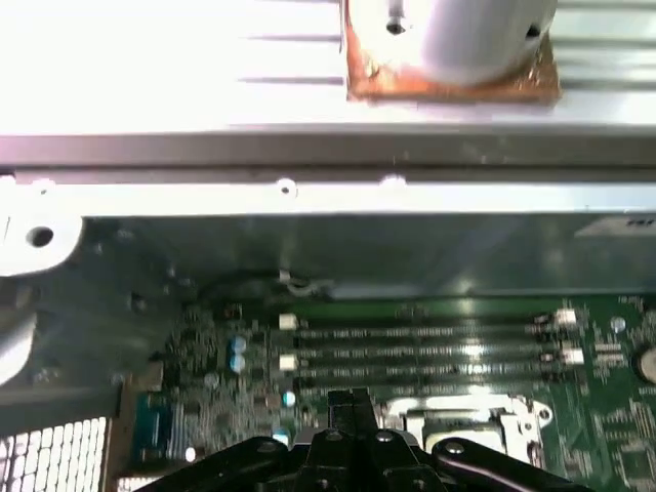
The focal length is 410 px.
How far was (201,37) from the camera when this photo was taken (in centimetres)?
30.2

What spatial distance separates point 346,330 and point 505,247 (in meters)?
0.104

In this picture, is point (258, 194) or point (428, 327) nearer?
point (258, 194)

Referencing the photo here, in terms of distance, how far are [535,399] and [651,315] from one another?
8.8 cm

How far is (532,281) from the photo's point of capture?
201mm

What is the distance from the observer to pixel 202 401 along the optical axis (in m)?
0.211

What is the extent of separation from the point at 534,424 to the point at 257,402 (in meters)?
0.144

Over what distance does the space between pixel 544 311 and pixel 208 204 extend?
210mm

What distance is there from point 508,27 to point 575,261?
17.1 centimetres

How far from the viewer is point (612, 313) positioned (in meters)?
0.233

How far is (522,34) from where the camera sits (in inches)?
10.35

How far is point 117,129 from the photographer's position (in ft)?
0.890

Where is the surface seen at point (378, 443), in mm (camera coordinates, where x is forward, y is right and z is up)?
(108, 14, -51)

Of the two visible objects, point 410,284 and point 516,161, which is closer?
point 410,284

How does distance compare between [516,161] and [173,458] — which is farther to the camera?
[516,161]

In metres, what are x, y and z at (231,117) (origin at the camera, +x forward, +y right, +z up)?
(0.281, -0.066, 0.092)

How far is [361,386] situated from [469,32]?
226 mm

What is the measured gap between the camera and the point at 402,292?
0.220 m

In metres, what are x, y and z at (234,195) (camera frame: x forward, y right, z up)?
(0.086, -0.019, 0.012)

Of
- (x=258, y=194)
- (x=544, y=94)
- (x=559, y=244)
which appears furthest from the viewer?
(x=544, y=94)

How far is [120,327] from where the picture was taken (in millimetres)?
143

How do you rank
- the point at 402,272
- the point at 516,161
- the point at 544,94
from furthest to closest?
the point at 544,94
the point at 516,161
the point at 402,272

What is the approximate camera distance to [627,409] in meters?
0.217
